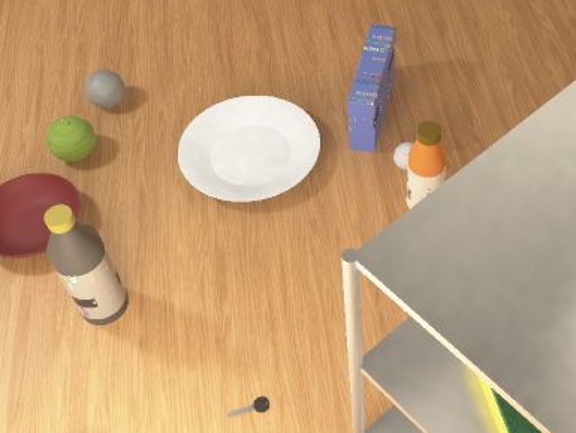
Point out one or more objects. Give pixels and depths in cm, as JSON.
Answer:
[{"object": "bottle", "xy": [425, 164], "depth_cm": 97.8}, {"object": "plate", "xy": [249, 149], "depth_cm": 117.0}]

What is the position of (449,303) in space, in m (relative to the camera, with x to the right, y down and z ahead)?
(0.117, 0.063, 0.573)

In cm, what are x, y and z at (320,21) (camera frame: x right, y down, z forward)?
(5.6, -32.8, 133.7)

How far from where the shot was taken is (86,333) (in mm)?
1011

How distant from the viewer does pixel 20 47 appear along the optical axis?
1361 mm

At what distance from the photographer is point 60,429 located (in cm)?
93.7

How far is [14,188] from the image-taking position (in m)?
1.141

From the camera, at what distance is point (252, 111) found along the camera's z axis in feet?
3.951

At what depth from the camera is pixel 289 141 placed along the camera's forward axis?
1.171 m

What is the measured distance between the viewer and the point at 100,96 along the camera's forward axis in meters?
1.211

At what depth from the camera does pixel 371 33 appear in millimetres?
1161
